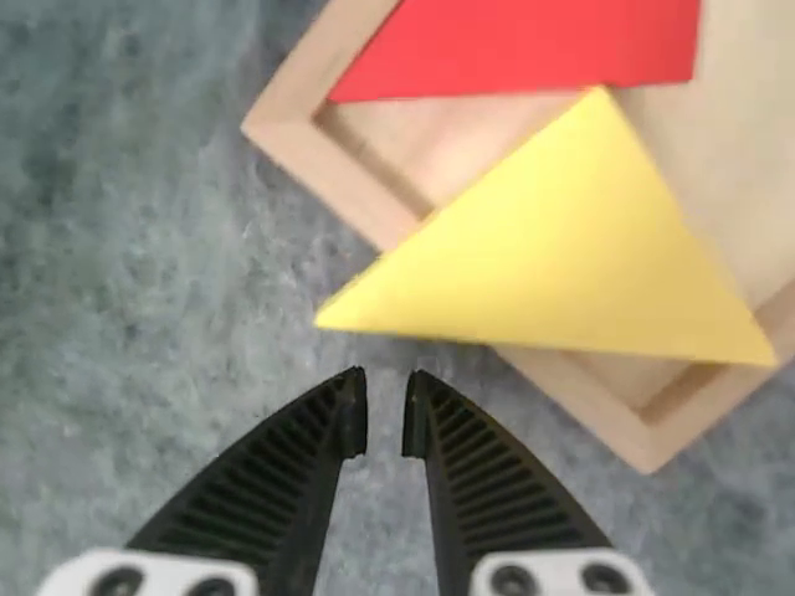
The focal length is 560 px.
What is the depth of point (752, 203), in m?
0.123
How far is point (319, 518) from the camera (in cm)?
9.5
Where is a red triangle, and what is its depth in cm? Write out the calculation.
Pixel: (522, 44)
Endpoints: (360, 52), (695, 34)
Span in pixels = √((695 − 360)² + (52 − 34)²) = 335 px
Physical span ≈ 6.3 cm
Distance = focal length × physical span / span in pixels = 560 × 6.3 / 335 = 10.5 cm
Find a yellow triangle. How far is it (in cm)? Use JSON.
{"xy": [559, 247], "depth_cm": 10.9}
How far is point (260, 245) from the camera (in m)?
0.125
